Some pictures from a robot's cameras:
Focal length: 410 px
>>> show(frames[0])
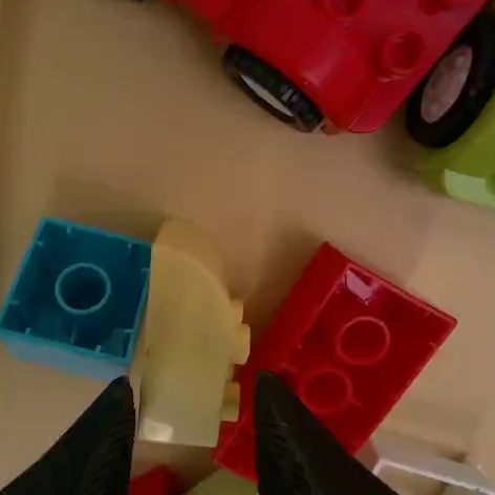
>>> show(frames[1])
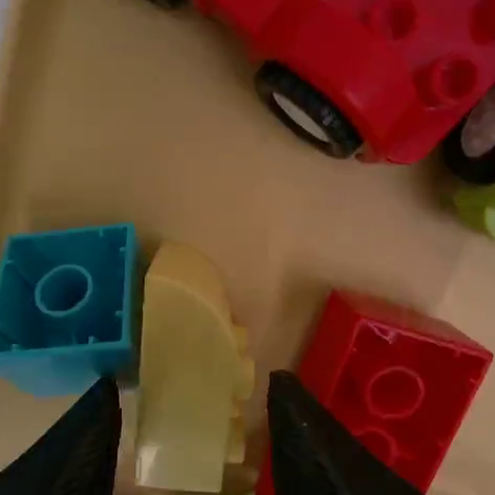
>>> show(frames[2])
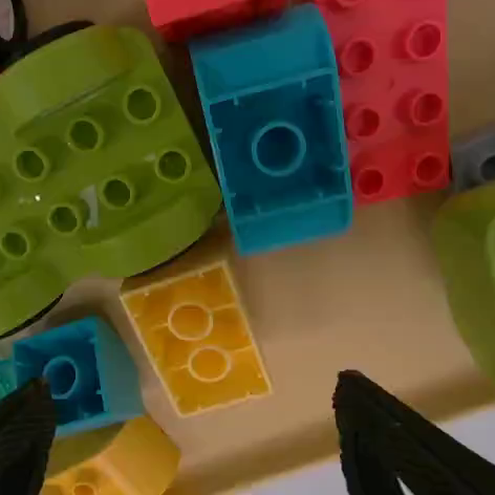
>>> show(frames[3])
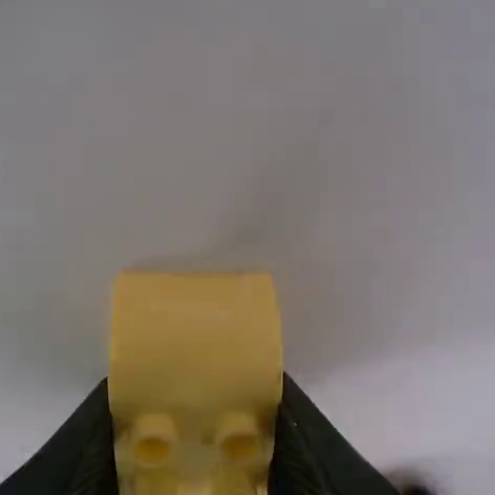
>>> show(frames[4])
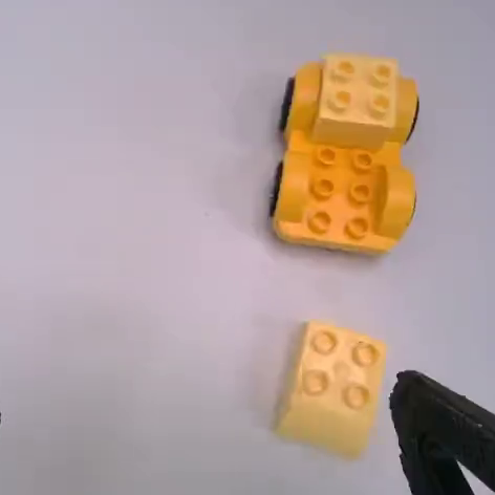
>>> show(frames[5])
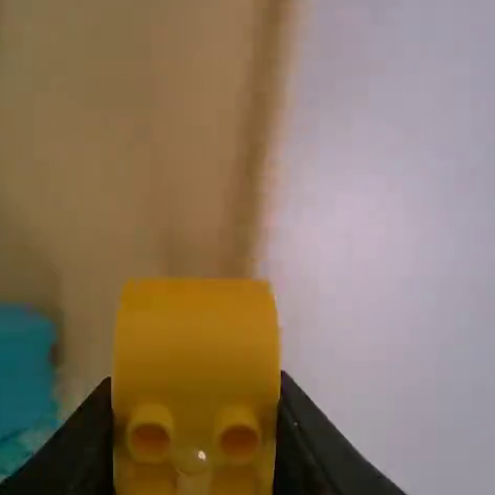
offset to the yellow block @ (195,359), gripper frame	0 mm to the left / 21 mm up / 12 mm back
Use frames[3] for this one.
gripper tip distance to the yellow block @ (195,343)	28 mm
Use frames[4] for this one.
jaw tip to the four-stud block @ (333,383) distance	81 mm
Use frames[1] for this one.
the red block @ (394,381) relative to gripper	47 mm to the right / 1 mm up / 3 mm forward
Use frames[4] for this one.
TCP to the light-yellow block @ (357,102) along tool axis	112 mm
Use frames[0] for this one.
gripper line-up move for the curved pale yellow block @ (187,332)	2 mm to the left / 16 mm up
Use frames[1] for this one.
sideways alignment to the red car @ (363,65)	30 mm to the right
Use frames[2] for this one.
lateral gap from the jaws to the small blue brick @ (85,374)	36 mm to the left
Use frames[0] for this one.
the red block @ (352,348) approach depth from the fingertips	13 mm
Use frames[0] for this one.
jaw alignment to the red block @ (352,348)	41 mm to the right / 3 mm up
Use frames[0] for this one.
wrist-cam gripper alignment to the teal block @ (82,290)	30 mm to the left / 16 mm up
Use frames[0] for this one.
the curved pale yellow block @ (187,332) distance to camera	91 mm
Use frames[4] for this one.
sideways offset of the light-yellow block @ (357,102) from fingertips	69 mm to the right
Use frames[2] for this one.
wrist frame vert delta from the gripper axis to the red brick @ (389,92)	62 mm up
